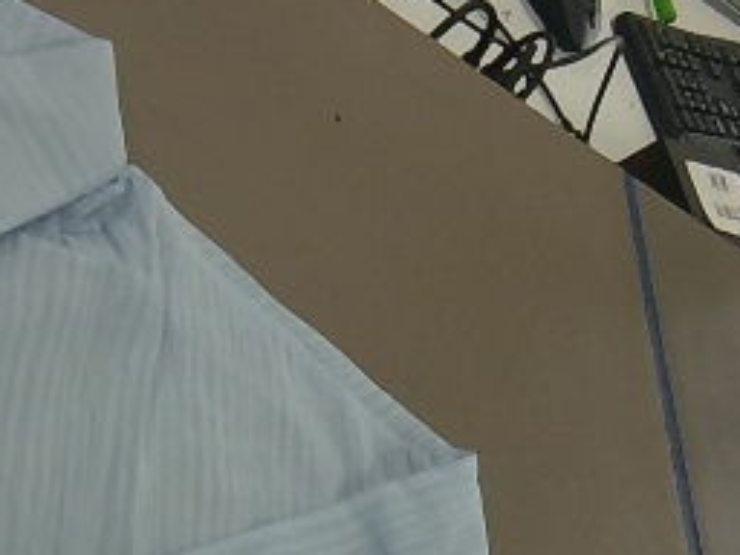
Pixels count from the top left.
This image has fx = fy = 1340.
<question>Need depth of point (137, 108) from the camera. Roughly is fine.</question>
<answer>439 millimeters</answer>
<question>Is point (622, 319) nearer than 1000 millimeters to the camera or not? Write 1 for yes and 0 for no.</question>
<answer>1</answer>
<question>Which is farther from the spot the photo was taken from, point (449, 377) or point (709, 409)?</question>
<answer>point (709, 409)</answer>
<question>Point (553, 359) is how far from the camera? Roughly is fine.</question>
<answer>569 millimeters</answer>
